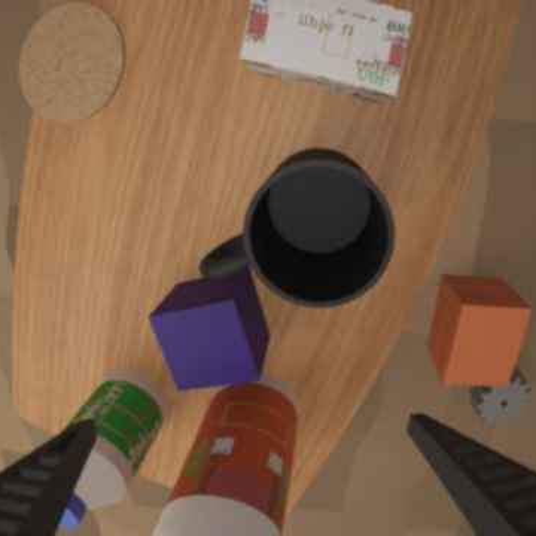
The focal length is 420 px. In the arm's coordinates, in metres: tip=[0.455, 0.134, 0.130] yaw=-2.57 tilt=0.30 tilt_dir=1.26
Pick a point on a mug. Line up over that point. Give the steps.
Mug: pixel (311, 233)
Going straight down, the gripper lands at: (299, 236)
Offset right in the image ≈ 0.008 m
Offset up in the image ≈ 0.003 m
Image right, in the arm's axes = (cos(yaw), sin(yaw)) = (cos(-2.57), sin(-2.57)) = (-0.841, -0.541)
Image up, in the arm's axes = (-sin(yaw), cos(yaw)) = (0.541, -0.841)
Move = offset right · image right + offset up · image up = 0.008 · (-0.841, -0.541) + 0.003 · (0.541, -0.841) = (-0.005, -0.007) m
Target = tip + move = (0.455, 0.134) + (-0.005, -0.007) = (0.450, 0.127) m
Distance to move = √((-0.005)² + (-0.007)²) = 0.009 m
Lined up to begin with (within 0.02 m)? 0.009 < 0.02, so yes
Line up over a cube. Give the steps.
Cube: pixel (212, 332)
Going straight down, the gripper lands at: (299, 236)
Offset right in the image ≈ -0.044 m
Offset up in the image ≈ -0.046 m
Image right, in the arm's axes = (cos(yaw), sin(yaw)) = (cos(-2.57), sin(-2.57)) = (-0.841, -0.541)
Image up, in the arm's axes = (-sin(yaw), cos(yaw)) = (0.541, -0.841)
Move = offset right · image right + offset up · image up = -0.044 · (-0.841, -0.541) + (-0.046) · (0.541, -0.841) = (0.012, 0.062) m
Target = tip + move = (0.455, 0.134) + (0.012, 0.062) = (0.467, 0.196) m
Distance to move = √(0.012² + 0.062²) = 0.063 m
Lined up to begin with (within 0.02 m)? 0.063 ≥ 0.02, so no
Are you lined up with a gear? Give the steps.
Gear: pixel (501, 399)
Going straight down, the gripper lands at: (299, 236)
Offset right in the image ≈ 0.160 m
Offset up in the image ≈ -0.101 m
Image right, in the arm's axes = (cos(yaw), sin(yaw)) = (cos(-2.57), sin(-2.57)) = (-0.841, -0.541)
Image up, in the arm's axes = (-sin(yaw), cos(yaw)) = (0.541, -0.841)
Move = offset right · image right + offset up · image up = 0.160 · (-0.841, -0.541) + (-0.101) · (0.541, -0.841) = (-0.189, -0.002) m
Target = tip + move = (0.455, 0.134) + (-0.189, -0.002) = (0.266, 0.132) m
Distance to move = √((-0.189)² + (-0.002)²) = 0.189 m
Lined up (within 0.02 m)? 0.189 ≥ 0.02, so no
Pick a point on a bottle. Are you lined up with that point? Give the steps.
Bottle: pixel (237, 465)
Going straight down, the gripper lands at: (299, 236)
Offset right in the image ≈ -0.019 m
Offset up in the image ≈ -0.105 m
Image right, in the arm's axes = (cos(yaw), sin(yaw)) = (cos(-2.57), sin(-2.57)) = (-0.841, -0.541)
Image up, in the arm's axes = (-sin(yaw), cos(yaw)) = (0.541, -0.841)
Move = offset right · image right + offset up · image up = -0.019 · (-0.841, -0.541) + (-0.105) · (0.541, -0.841) = (-0.041, 0.099) m
Target = tip + move = (0.455, 0.134) + (-0.041, 0.099) = (0.414, 0.233) m
Distance to move = √((-0.041)² + 0.099²) = 0.107 m
Lined up (within 0.02 m)? 0.107 ≥ 0.02, so no
